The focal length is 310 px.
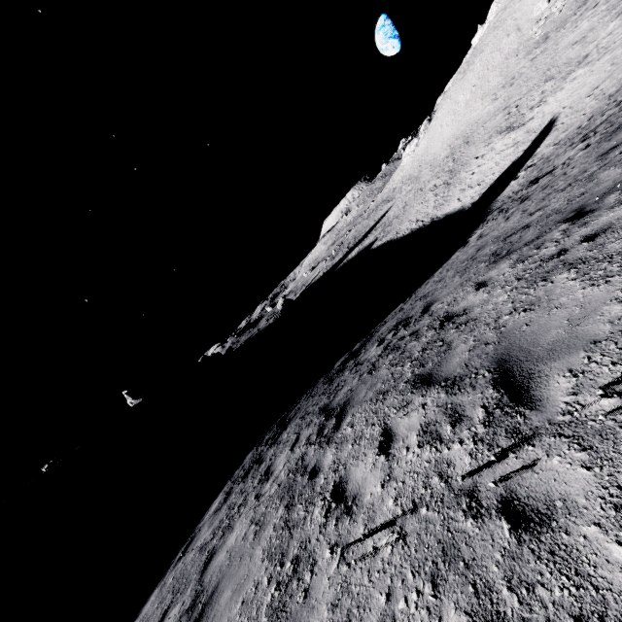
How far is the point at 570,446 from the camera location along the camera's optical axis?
228 centimetres

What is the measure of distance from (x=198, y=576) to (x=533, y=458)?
6.80 m

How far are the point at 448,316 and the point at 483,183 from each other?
30351 millimetres

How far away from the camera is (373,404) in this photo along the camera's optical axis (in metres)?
5.79

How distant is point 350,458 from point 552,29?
6167cm

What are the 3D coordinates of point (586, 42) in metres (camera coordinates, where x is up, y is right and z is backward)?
(23.96, 24.57, -27.73)

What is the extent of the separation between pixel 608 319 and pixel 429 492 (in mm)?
2356

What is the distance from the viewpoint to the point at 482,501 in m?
2.54

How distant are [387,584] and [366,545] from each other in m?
0.56

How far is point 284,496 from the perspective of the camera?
5938mm

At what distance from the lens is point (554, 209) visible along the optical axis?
24.0 ft

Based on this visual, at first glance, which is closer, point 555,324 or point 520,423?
point 520,423

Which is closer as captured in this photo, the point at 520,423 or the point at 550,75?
the point at 520,423

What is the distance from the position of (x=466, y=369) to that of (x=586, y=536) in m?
2.46

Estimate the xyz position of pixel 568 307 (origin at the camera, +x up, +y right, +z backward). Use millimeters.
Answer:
(39, 2925, -3539)

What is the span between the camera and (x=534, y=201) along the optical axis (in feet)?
34.1

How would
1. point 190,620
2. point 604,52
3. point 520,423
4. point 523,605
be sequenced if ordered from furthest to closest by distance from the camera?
point 604,52
point 190,620
point 520,423
point 523,605

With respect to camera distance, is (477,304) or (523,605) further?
(477,304)

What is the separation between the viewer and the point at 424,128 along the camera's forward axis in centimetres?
7869

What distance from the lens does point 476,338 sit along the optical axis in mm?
4770

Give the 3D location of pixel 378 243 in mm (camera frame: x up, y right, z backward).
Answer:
(11782, 11782, -54250)

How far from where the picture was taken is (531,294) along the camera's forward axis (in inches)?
177

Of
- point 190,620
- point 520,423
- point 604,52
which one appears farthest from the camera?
point 604,52
